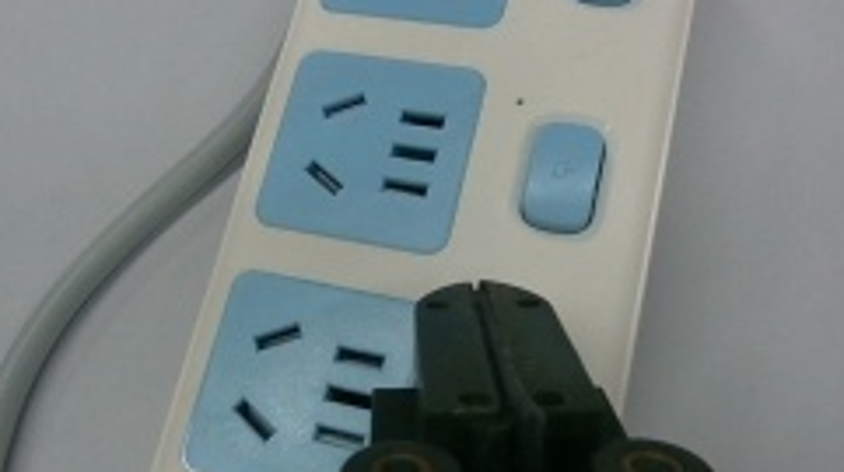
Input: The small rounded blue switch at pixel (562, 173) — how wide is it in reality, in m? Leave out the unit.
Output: 0.011
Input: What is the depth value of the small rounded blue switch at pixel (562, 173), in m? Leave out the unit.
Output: 0.121
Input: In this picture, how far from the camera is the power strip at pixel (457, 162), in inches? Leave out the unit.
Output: 5.0
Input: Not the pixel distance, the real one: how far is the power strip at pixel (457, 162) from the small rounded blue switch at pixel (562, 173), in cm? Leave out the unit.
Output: 1.7
